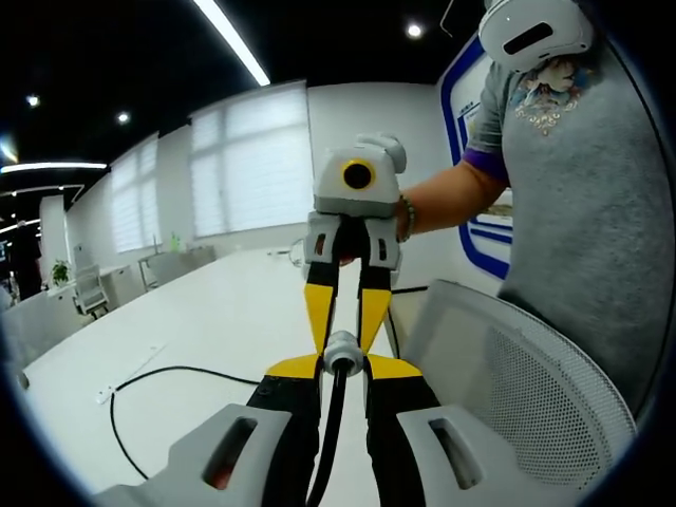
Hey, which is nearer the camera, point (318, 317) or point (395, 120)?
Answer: The closer one is point (318, 317).
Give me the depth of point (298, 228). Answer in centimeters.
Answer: About 254 cm.
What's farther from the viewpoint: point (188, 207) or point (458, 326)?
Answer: Farther: point (188, 207)
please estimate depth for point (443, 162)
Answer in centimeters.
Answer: Looks like 230 cm.
